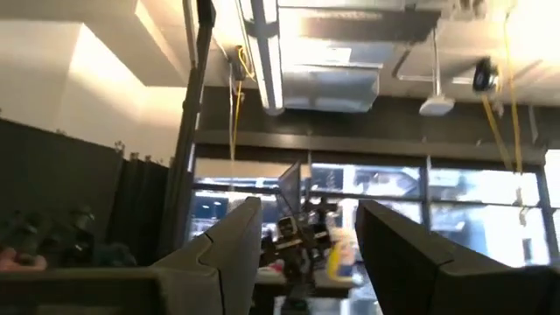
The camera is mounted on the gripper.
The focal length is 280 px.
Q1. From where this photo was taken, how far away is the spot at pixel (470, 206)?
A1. ~3.19 m

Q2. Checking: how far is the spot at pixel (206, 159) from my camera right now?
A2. ~3.22 m

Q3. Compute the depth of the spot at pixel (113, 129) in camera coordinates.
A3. ~2.49 m

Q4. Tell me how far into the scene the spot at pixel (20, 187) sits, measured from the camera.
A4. ~1.69 m

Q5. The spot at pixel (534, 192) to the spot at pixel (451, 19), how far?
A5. ~2.41 m

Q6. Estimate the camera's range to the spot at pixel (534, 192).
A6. ~3.22 m

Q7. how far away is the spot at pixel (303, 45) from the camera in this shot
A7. ~2.28 m

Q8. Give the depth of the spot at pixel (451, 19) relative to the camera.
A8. ~2.14 m

